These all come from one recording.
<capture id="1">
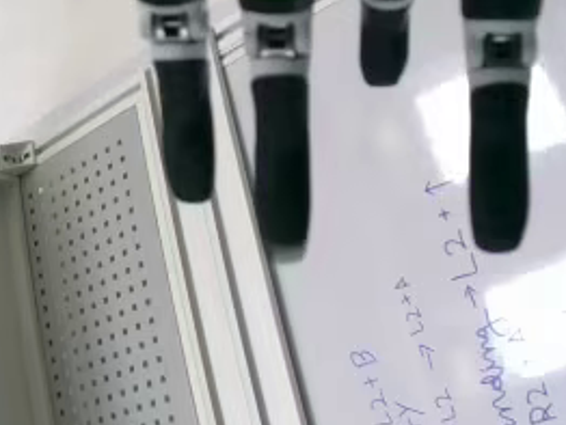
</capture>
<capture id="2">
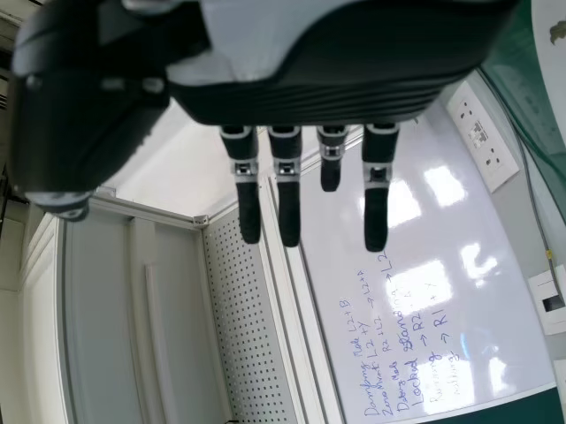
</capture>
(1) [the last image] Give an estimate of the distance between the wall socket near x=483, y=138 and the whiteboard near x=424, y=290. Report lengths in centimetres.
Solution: 24.6 centimetres
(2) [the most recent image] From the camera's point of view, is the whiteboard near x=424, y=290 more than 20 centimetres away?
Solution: yes
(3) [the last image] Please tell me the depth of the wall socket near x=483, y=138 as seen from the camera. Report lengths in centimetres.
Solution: 44.1 centimetres
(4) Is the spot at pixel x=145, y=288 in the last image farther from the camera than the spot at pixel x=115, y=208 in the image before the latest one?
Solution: no
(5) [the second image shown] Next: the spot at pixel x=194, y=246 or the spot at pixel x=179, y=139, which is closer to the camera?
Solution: the spot at pixel x=194, y=246
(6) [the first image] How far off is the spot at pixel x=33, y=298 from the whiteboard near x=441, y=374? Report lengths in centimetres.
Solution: 37.1 centimetres
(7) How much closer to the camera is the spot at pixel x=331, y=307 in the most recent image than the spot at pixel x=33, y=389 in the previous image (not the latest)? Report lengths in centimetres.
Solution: 11.1 centimetres
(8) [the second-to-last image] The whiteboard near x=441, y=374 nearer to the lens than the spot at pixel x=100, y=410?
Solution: yes
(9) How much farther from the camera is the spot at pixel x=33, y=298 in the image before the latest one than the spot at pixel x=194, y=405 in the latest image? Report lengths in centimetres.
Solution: 19.9 centimetres
